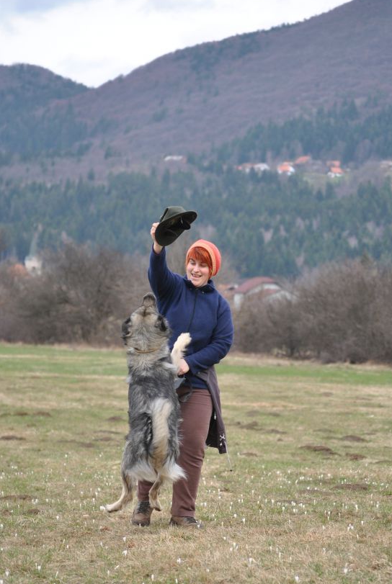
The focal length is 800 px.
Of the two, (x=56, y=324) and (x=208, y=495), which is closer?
(x=208, y=495)

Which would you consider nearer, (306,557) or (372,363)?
(306,557)

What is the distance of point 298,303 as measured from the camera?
204 feet

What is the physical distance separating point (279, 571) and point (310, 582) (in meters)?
0.32

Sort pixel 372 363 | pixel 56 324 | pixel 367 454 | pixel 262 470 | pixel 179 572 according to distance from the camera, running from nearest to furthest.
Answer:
1. pixel 179 572
2. pixel 262 470
3. pixel 367 454
4. pixel 372 363
5. pixel 56 324

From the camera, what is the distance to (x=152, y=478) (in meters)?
7.99

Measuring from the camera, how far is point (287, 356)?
6341cm

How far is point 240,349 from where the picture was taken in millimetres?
65787

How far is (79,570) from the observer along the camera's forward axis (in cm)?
665

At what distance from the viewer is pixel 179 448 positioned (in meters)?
8.18

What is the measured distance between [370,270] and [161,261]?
51889mm

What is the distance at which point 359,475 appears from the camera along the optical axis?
12.8 meters

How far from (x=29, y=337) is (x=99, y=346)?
24.3 ft

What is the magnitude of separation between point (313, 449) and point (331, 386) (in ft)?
60.2

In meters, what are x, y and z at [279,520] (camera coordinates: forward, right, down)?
(8.76, 0.92, 2.52)

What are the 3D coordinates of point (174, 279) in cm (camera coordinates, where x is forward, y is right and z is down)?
(854, -23, -14)

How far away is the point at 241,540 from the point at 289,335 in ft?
183

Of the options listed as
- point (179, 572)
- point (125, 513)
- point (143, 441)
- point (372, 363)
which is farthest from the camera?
point (372, 363)

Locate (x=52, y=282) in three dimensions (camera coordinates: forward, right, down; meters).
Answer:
(74.70, -13.33, -0.86)

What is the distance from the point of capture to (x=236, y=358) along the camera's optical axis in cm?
5739

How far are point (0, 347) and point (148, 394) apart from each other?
58.7 meters

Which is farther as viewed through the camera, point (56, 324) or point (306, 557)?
point (56, 324)

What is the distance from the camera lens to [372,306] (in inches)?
2146
